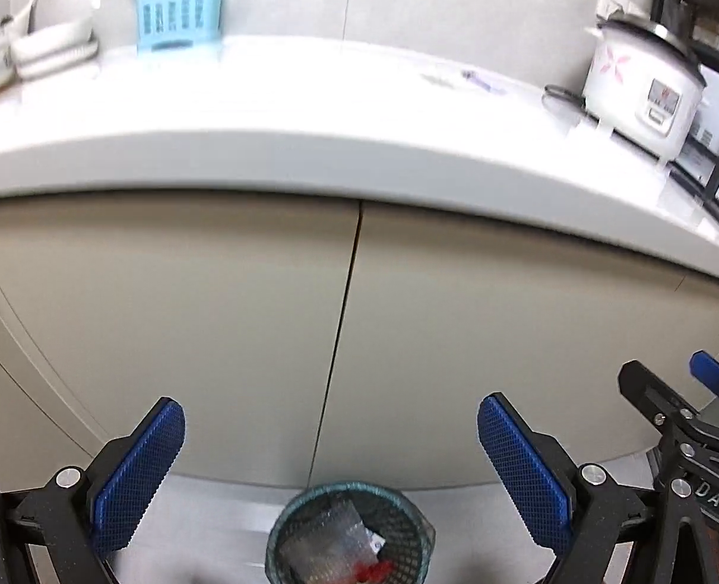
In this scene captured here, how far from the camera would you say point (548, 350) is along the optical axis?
0.361 meters

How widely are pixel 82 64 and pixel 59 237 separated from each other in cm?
47.6

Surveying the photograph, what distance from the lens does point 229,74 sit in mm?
276

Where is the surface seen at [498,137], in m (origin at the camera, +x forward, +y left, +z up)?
(0.235, -0.102, 0.111)

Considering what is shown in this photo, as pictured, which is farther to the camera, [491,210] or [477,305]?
[477,305]

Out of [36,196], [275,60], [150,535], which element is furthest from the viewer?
[150,535]

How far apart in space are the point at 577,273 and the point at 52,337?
0.557 meters

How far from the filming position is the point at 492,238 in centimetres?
25.5

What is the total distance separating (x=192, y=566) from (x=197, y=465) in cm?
28.6

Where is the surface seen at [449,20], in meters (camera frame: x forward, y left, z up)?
(0.543, -0.183, 0.518)

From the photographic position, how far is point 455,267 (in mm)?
274

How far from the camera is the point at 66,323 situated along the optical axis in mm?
299

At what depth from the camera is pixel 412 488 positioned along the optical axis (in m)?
0.728

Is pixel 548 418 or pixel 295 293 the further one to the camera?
pixel 548 418

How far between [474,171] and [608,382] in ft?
1.412

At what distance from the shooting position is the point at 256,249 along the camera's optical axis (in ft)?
0.834

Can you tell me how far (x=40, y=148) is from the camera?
0.158 metres

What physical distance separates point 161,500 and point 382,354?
0.740 m

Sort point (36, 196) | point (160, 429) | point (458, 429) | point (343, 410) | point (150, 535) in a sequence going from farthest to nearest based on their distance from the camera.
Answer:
point (150, 535), point (458, 429), point (343, 410), point (36, 196), point (160, 429)

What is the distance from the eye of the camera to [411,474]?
647mm

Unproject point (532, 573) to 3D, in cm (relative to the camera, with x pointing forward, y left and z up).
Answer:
(65.6, -47.1, -71.4)

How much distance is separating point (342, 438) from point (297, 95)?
437 millimetres

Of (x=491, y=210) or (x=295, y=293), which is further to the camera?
(x=295, y=293)
